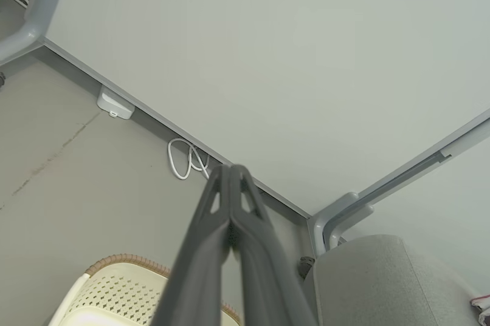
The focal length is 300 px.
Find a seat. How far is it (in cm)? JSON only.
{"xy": [384, 307], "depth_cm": 54.1}
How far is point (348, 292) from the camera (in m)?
0.621
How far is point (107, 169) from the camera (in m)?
0.672
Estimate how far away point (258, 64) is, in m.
0.693
